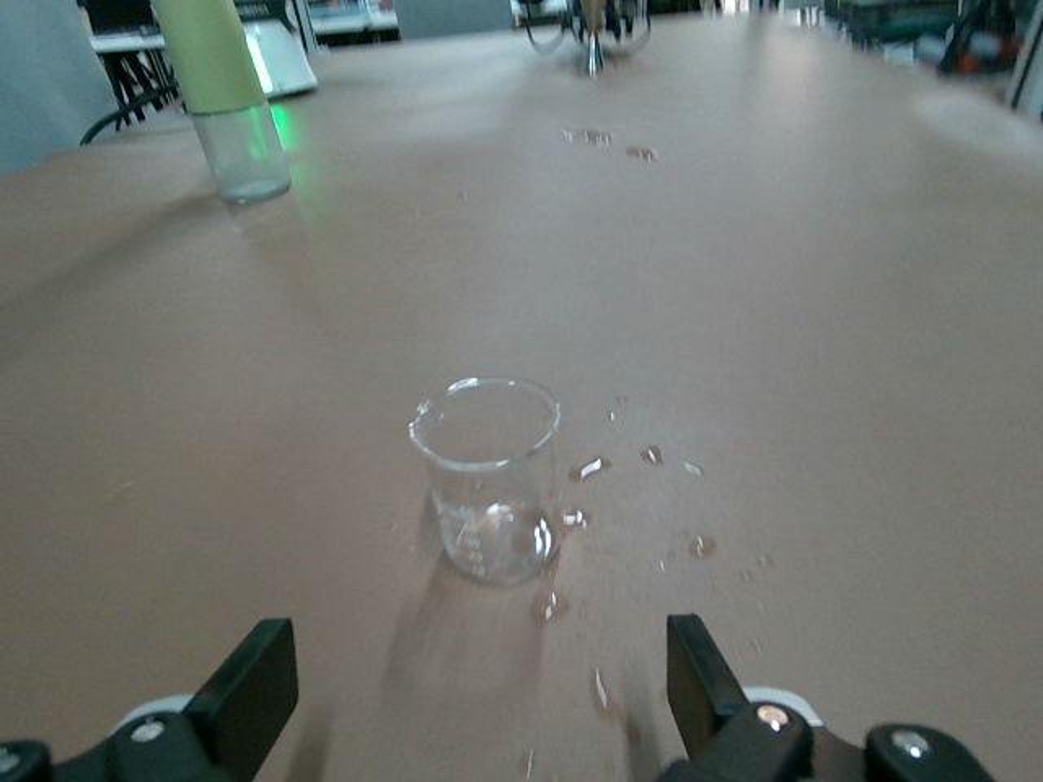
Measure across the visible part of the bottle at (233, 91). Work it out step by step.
Physical size ~ 7.0 cm
Endpoints: (185, 108), (260, 83)
Size in pixels = sqrt((260 - 185)**2 + (108 - 83)**2) = 79 px
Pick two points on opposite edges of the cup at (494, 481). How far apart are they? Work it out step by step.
Physical size ~ 5.2 cm
Endpoints: (431, 481), (554, 481)
Size in pixels = 554 - 431 = 123 px
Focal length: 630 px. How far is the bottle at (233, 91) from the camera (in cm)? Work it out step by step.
Depth = focal length * physical size / size in pixels = 630 * 7.0 / 79 = 55.8 cm
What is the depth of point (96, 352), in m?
0.399
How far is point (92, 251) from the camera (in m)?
0.547
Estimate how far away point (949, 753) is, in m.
0.093
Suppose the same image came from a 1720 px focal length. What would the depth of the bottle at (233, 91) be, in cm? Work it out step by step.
Depth = focal length * physical size / size in pixels = 1720 * 7.0 / 79 = 152.4 cm
